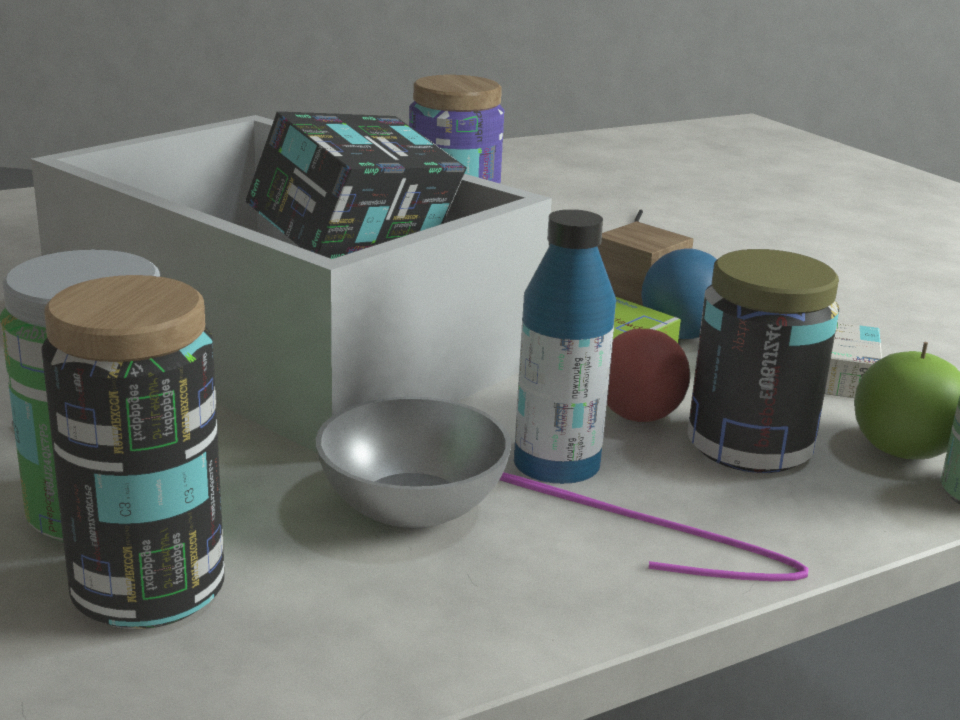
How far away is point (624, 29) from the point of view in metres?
3.249

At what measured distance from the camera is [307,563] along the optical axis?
634 millimetres

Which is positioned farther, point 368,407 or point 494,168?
point 494,168

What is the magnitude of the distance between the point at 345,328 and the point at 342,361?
0.020m

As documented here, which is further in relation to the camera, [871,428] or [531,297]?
[871,428]

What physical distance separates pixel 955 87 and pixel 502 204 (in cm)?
271.2

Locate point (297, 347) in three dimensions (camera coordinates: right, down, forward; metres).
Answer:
(-0.106, -0.007, 0.722)

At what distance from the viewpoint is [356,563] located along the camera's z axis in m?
0.636

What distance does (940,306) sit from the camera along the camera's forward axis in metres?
1.005

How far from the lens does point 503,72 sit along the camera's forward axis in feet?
10.960

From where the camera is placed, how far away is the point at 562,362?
687mm

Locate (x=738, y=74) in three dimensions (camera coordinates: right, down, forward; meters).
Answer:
(0.679, -0.750, 3.254)

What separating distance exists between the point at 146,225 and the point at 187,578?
11.58 inches

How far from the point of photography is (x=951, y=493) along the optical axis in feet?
2.347

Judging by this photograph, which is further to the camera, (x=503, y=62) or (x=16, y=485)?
(x=503, y=62)

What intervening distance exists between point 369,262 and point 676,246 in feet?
1.070

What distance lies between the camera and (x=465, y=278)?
77.7 cm
